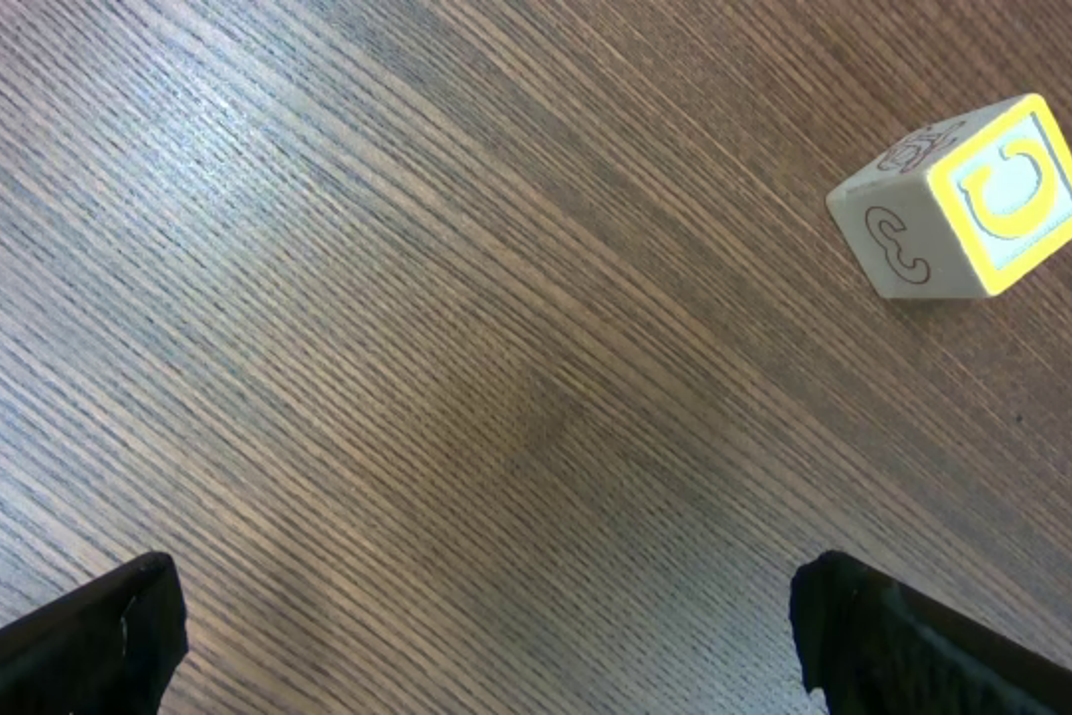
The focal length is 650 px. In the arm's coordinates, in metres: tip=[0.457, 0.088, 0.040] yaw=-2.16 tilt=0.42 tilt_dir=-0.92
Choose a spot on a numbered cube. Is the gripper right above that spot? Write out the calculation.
Numbered cube: at (967, 201)
Spot straight below the gripper: (463, 492)
Error right in the image ≈ 0.097 m
Error up in the image ≈ 0.064 m
Image right, in the arm's axes = (cos(yaw), sin(yaw)) = (cos(-2.16), sin(-2.16)) = (-0.556, -0.831)
Image up, in the arm's axes = (-sin(yaw), cos(yaw)) = (0.831, -0.556)
Move = error right · image right + error up · image up = 0.097 · (-0.556, -0.831) + 0.064 · (0.831, -0.556) = (-0.001, -0.116) m
New position = tip + move = (0.457, 0.088) + (-0.001, -0.116) = (0.456, -0.028) m
Distance to move = √((-0.001)² + (-0.116)²) = 0.116 m
Lined up (within 0.02 m)? 0.116 ≥ 0.02, so no
